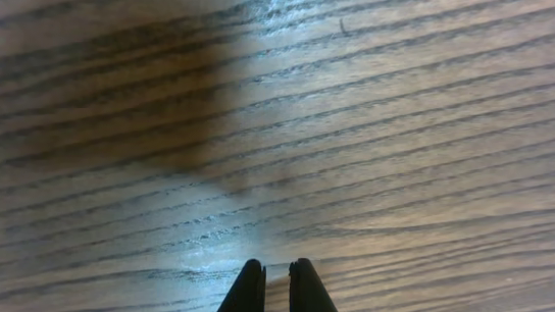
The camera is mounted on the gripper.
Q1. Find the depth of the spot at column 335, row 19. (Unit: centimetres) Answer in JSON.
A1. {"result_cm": 10.0}

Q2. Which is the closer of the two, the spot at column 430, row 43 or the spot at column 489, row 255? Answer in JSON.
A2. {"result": "spot at column 430, row 43"}

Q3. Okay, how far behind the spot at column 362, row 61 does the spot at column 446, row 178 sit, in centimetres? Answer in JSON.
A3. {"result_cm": 2.3}

